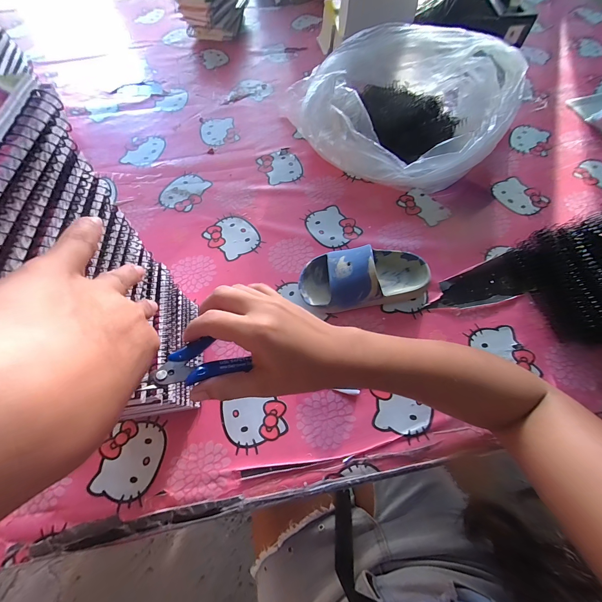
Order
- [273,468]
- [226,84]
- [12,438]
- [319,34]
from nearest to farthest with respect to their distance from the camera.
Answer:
1. [12,438]
2. [273,468]
3. [226,84]
4. [319,34]

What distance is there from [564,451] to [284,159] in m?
0.529

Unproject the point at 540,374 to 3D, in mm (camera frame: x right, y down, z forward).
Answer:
(297, 91, 357)

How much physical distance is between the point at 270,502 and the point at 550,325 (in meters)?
0.409

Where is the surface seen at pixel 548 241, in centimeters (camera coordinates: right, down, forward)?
(34.8, -8.4, 40.6)

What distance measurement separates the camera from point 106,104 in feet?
1.970

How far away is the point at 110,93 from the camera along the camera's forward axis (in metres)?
0.615

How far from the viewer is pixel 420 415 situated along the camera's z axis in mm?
337

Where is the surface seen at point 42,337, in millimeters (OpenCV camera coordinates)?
(-89, 13, 100)

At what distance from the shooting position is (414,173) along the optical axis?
0.465 metres

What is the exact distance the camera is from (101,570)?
0.933 m

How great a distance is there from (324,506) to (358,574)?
3.71 inches

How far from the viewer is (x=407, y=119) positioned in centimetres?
52.3

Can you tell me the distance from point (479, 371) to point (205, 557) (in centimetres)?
118.4

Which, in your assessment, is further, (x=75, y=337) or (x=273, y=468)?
(x=273, y=468)

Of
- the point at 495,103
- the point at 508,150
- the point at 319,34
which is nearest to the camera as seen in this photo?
the point at 495,103

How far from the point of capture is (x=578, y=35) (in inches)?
27.74

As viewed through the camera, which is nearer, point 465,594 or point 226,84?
point 465,594

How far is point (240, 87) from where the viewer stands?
24.37 inches

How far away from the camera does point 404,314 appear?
394 millimetres

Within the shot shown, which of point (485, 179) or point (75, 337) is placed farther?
point (485, 179)

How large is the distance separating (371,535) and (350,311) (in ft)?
1.042

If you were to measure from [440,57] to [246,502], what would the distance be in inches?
28.88
